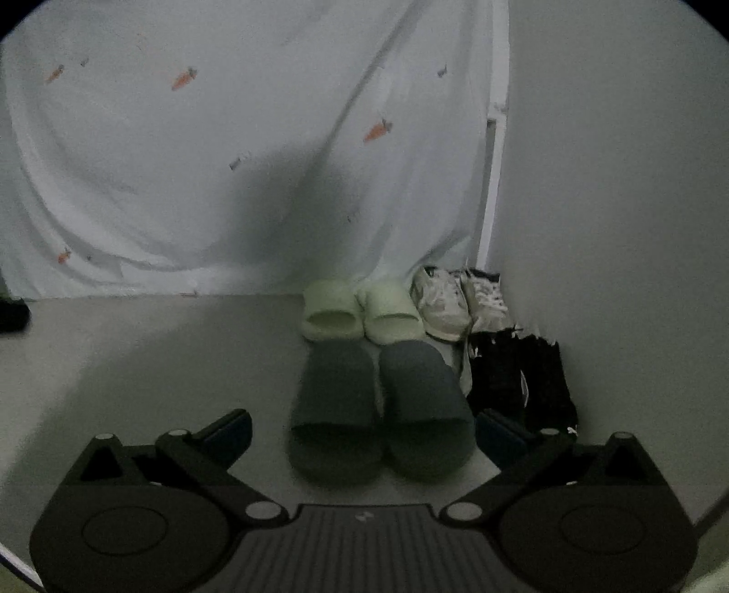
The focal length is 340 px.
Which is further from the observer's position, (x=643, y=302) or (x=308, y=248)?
(x=308, y=248)

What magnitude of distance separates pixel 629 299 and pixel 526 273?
264mm

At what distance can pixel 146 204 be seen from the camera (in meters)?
0.64

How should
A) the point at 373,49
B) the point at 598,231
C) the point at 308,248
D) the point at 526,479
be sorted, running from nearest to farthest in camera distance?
the point at 526,479 < the point at 598,231 < the point at 373,49 < the point at 308,248

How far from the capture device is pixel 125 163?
57.1 centimetres

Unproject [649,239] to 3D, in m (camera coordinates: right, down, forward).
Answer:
(0.332, -0.106, 0.292)

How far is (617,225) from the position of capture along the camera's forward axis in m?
0.35

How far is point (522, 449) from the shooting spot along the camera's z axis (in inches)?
3.44

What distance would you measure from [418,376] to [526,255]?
354mm

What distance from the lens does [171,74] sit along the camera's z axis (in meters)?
0.48

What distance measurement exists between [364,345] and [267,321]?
17.8 centimetres

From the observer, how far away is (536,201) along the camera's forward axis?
1.760 feet

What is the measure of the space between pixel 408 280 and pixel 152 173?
645 millimetres

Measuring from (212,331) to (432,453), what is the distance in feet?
1.38

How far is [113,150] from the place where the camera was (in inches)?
21.49

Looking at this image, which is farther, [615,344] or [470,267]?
[470,267]

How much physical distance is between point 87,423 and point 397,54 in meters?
0.84

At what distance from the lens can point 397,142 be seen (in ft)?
2.07

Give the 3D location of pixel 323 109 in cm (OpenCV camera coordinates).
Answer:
(-9.2, -44.5, 58.4)

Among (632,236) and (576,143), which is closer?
(632,236)

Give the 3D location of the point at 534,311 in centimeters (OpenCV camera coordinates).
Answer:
(29.7, -3.2, 56.3)

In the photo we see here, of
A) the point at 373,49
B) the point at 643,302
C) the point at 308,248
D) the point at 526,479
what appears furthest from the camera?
the point at 308,248

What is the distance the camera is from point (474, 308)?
61.6cm
